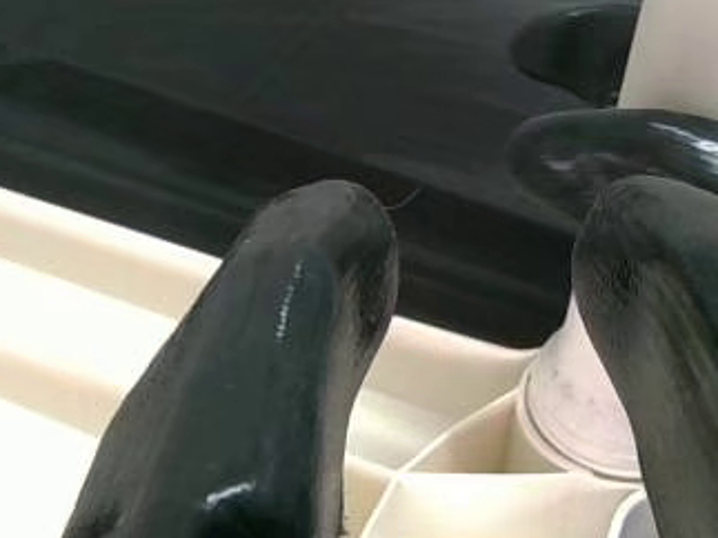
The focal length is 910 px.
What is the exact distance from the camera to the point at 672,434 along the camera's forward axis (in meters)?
0.074

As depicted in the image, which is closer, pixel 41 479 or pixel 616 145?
pixel 616 145

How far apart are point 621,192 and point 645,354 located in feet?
0.064

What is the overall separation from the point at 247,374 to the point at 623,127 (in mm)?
135

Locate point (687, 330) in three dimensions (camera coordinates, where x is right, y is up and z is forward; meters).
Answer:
(0.025, -0.005, 0.069)

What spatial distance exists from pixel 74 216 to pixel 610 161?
0.185 metres

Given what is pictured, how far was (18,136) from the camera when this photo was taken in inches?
15.07

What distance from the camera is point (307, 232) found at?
81 millimetres

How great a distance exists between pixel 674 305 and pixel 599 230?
0.85 inches

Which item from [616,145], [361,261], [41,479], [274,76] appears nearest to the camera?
[361,261]

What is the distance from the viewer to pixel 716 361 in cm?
6.5

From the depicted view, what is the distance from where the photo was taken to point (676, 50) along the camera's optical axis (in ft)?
0.562

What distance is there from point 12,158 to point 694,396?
0.350 metres

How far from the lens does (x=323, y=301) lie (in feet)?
0.238

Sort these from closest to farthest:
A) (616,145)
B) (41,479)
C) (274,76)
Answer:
(616,145) → (41,479) → (274,76)

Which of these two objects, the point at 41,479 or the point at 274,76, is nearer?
the point at 41,479

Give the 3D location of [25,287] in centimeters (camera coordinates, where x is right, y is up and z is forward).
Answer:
(-10.0, -0.5, 27.8)

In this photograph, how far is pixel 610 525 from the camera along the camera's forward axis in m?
0.202

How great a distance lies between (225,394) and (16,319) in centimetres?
22.6

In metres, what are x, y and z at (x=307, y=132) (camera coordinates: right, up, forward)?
(-0.021, 0.057, 0.374)

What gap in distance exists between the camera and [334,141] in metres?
0.369

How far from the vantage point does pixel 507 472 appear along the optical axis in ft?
0.747
